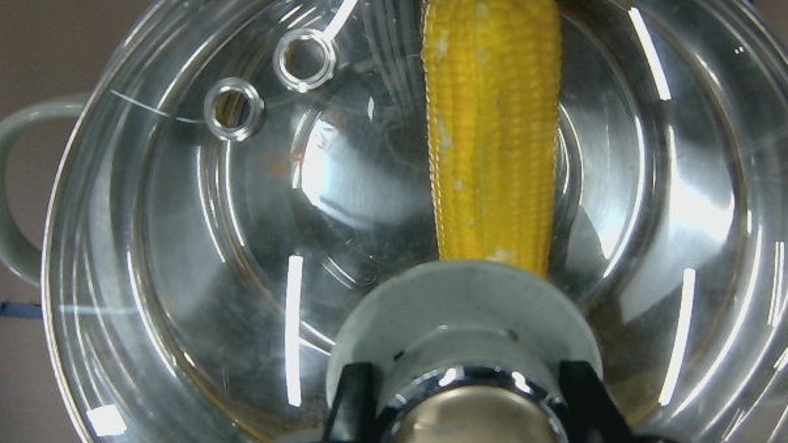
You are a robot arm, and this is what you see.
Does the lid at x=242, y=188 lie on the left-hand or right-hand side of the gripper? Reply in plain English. Aligning the TCP with the lid at x=242, y=188 requires a shift to the left.
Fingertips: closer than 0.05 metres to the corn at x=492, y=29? no
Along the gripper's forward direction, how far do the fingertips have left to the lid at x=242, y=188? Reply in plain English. Only counting the approach direction, the lid at x=242, y=188 is forward of the fingertip plane by 11 centimetres.
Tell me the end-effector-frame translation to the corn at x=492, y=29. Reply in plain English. In the end effector's own frame, reaching the corn at x=492, y=29 takes a move of 1 centimetre to the right, 10 centimetres up and 5 centimetres forward.
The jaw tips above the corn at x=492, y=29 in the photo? No.
